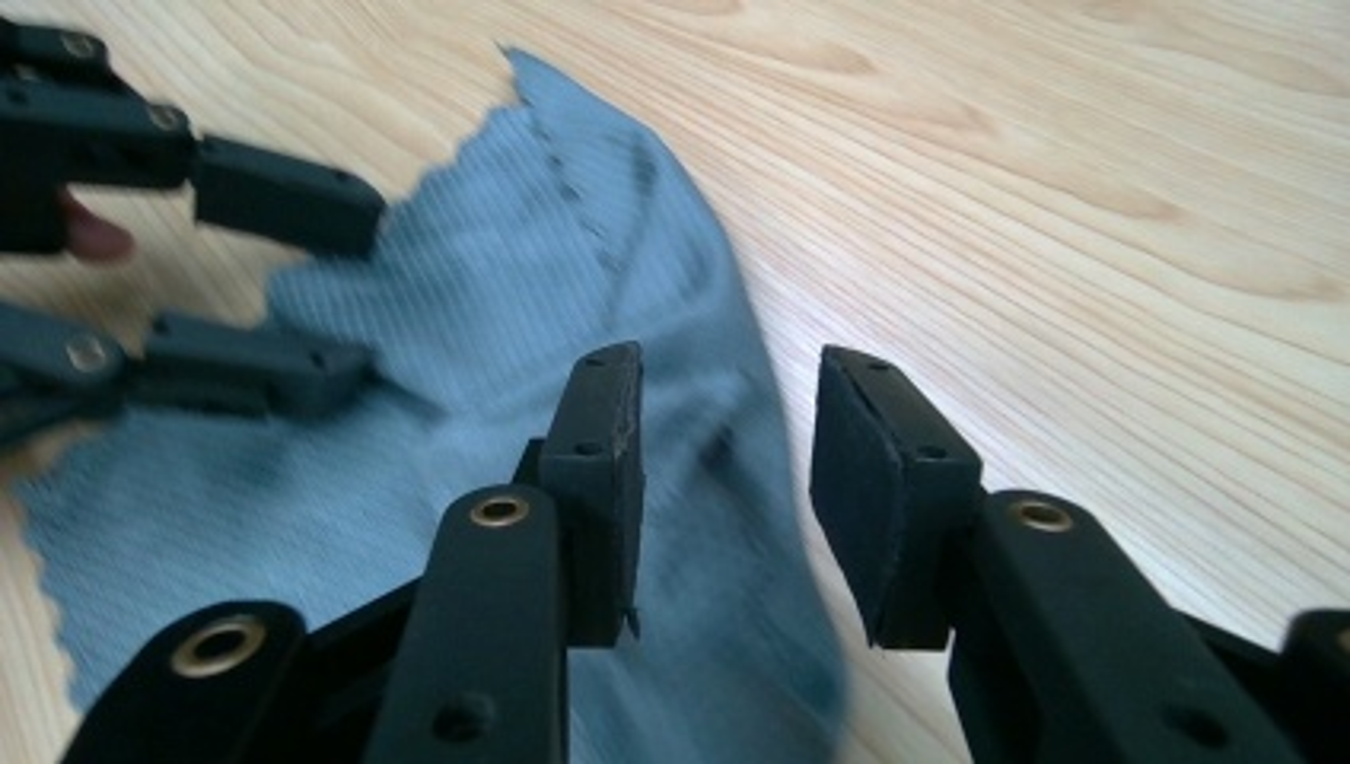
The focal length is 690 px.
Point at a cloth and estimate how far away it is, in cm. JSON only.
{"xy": [555, 256], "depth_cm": 17.5}
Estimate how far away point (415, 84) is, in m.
0.217
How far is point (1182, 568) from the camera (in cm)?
12.1
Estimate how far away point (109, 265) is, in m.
0.180
